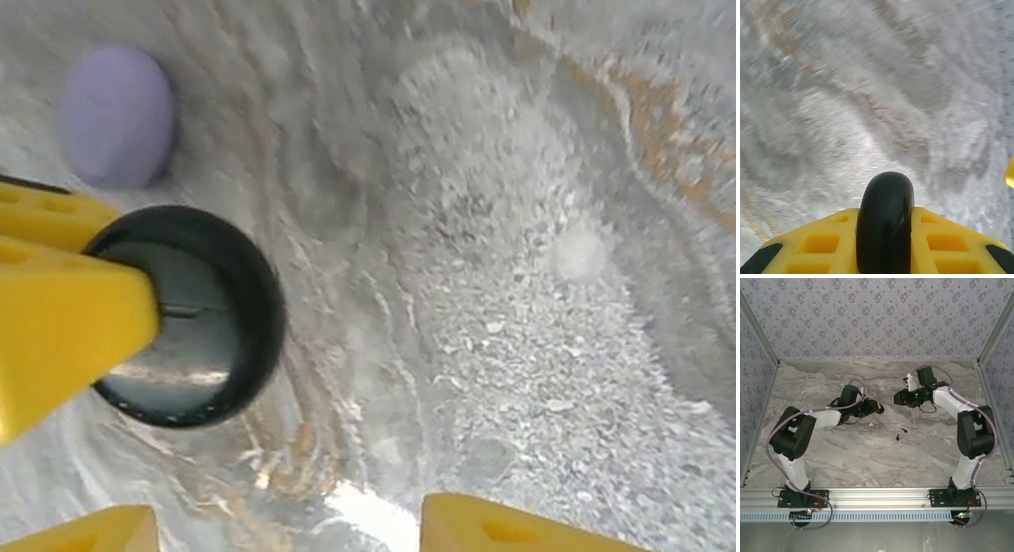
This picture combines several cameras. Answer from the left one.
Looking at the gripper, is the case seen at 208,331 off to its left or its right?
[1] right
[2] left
[2] left
